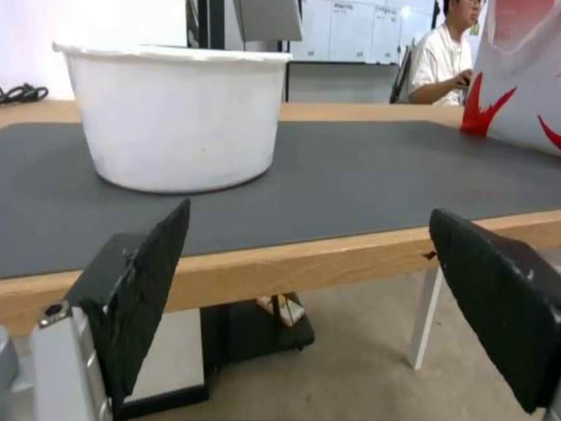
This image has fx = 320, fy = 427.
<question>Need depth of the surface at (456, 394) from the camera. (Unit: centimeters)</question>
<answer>113.0 cm or so.</answer>
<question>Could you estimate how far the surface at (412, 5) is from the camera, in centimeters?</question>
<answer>The camera is 306.6 cm from the surface at (412, 5).</answer>
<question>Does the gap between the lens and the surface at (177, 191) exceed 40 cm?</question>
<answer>No</answer>
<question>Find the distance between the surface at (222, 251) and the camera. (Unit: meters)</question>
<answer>0.228 m, roughly.</answer>
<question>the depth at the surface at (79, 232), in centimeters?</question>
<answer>Roughly 23.8 cm from the viewpoint.</answer>
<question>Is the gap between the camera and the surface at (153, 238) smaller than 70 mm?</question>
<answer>No</answer>
